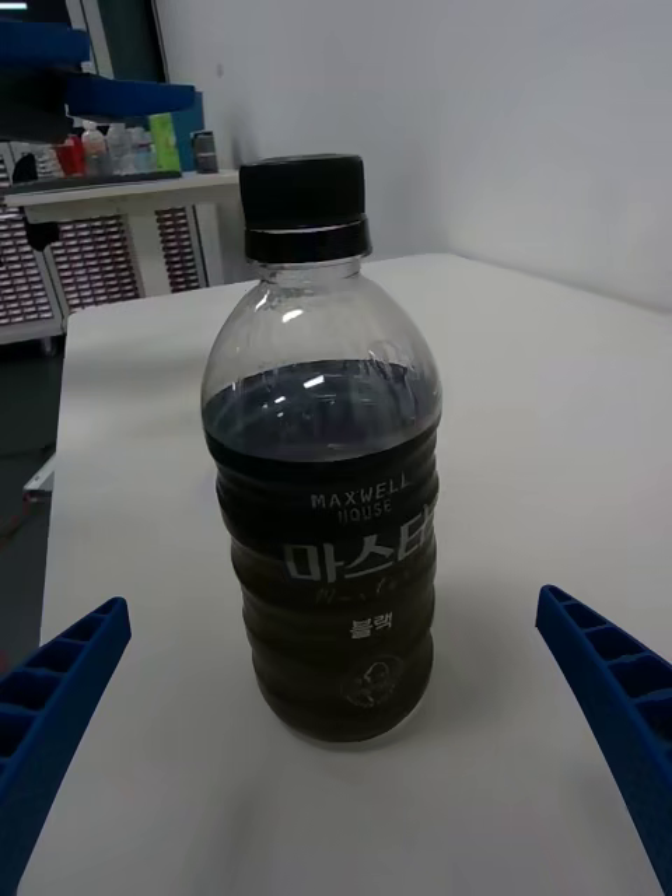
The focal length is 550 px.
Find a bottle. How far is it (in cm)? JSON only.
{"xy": [321, 422], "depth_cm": 13.1}
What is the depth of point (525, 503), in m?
0.309
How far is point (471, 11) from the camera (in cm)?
73.8
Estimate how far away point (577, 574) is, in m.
0.258
